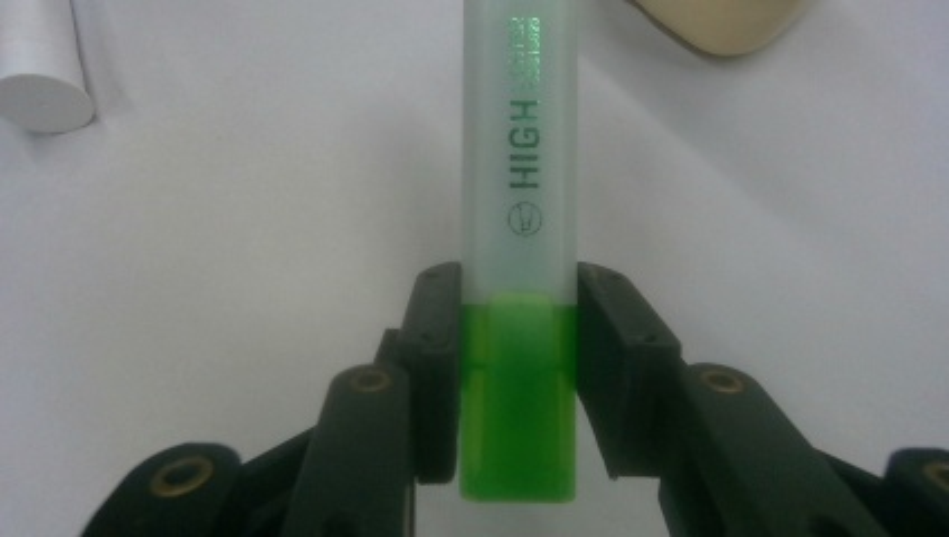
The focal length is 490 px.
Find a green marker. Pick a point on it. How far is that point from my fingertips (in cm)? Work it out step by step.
Where the fingertips would meet: at (512, 306), depth ≈ 11.2 cm
Green marker: at (518, 260), depth ≈ 8.4 cm
Forward = object depth - fingertip depth = 8.4 - 11.2 = -2.8 cm
Right of the fingertips ≈ -0.1 cm
Down from the fingertips ≈ -1.0 cm
Distance = sqrt(forward^2 + right^2 + down^2) = sqrt((-2.8)^2 + (-0.1)^2 + (-1.0)^2) = 3.0 cm
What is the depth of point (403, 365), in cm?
7.3
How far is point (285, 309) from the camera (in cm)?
15.9
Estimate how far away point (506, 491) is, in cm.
8.1
